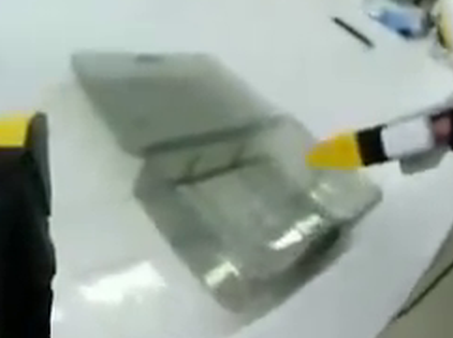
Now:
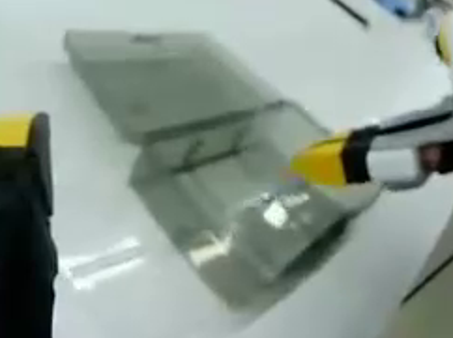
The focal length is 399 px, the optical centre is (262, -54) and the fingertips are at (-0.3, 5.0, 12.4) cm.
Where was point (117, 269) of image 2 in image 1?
[119, 272]
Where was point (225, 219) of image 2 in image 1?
[225, 227]
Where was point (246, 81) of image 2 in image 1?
[246, 98]
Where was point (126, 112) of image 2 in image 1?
[130, 128]
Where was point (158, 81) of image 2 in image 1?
[160, 98]
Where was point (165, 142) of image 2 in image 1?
[167, 155]
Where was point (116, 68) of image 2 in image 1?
[120, 86]
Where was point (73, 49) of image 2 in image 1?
[79, 70]
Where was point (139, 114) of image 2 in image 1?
[142, 129]
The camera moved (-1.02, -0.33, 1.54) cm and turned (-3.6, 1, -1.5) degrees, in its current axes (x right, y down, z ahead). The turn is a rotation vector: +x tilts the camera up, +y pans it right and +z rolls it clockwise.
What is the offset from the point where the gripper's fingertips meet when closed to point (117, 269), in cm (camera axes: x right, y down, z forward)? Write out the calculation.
Same point in image 1: (119, 272)
Lens distortion: significant, but it mostly cancels in the depth
With the camera's turn undone = (119, 272) rotated by (3.6, -1, 1.5) degrees = (110, 230)
Shift in y = 230 − 269 = -39 px
Pixels from centre = 230 − (-54) = 284 px
Depth = (focal length × move down − pixels from centre × move ahead) / shift = (399 × (-0.33) − 284 × 1.54) / (-39) = (-131.67 − 437.36) / (-39) = -569.03 / (-39) = 14.6 cm
Right of the camera ≈ -7.6 cm
Down from the camera ≈ 17.0 cm
From the fingertips = (right, down, depth) − fingertips = (-7.6, 17.0, 14.6) − (-0.3, 5.0, 12.4) = (-7.3, 12.0, 2.2) cm
If I closed now, would that point be between the fingertips? no
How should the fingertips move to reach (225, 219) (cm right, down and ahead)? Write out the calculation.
Same point in image 1: (225, 227)
Lens distortion: too large to triangulate
Depth ≈ 22.5 cm
Right of the camera ≈ -2.5 cm
Down from the camera ≈ 18.7 cm
From the fingertips = (right, down, depth) − fingertips = (-2.5, 18.7, 22.5) − (-0.3, 5.0, 12.4) = (-2.2, 13.7, 10.1) cm
If I closed now, would that point be between the fingertips? no
